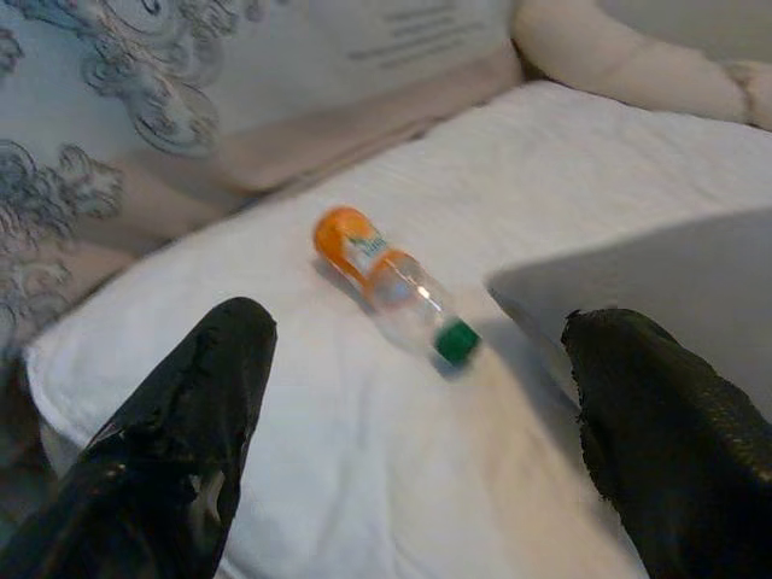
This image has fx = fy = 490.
Teleop here, how wide is the bottle so I can set the jaws? Tell me briefly.

Close to 53 mm.

What's the range from the camera to the bottle? Tell me briefly.

Roughly 406 mm from the viewpoint.

What's the camera's distance to the grey pillow? Answer in a sentence.

It's 277 mm away.

Please estimate how far the grey pillow at (697, 276) lies from the bottle at (411, 304). Tell me briefly.

approx 203 mm

